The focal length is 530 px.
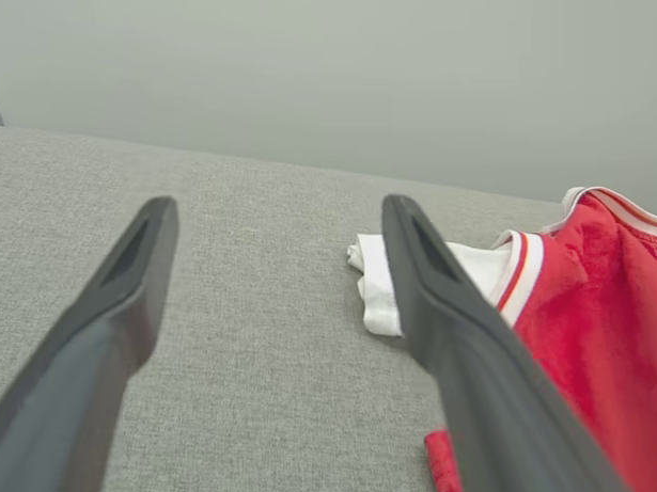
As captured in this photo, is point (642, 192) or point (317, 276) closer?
point (317, 276)

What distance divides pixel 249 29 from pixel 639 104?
0.51 m

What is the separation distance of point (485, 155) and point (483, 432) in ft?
2.32

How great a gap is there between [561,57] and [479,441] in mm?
688

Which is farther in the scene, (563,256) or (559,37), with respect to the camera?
(559,37)

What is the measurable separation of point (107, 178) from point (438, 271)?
339 mm

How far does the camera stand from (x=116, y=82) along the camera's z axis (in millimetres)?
639

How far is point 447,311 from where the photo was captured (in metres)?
0.08

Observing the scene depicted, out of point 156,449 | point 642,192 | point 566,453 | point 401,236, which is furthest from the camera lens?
point 642,192

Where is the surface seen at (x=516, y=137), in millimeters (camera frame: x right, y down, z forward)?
(248, -147, 718)

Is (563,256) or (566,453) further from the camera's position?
(563,256)

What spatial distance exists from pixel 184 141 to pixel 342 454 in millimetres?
551

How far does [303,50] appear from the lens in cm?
62.8

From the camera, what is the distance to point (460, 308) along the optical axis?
8.2cm

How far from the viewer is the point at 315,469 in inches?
9.31

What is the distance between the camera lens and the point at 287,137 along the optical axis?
0.70 m

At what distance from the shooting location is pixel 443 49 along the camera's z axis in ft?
2.09

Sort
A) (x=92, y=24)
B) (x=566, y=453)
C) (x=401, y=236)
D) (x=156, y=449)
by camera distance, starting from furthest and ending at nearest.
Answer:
(x=92, y=24)
(x=156, y=449)
(x=401, y=236)
(x=566, y=453)

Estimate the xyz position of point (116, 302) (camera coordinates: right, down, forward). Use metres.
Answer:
(-0.032, 0.009, 0.077)

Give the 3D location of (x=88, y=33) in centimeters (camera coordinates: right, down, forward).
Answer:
(-30.1, -26.7, 59.7)

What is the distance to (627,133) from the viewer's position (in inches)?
28.43

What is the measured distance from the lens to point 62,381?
65mm

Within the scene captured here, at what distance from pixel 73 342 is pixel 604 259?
32.5 centimetres
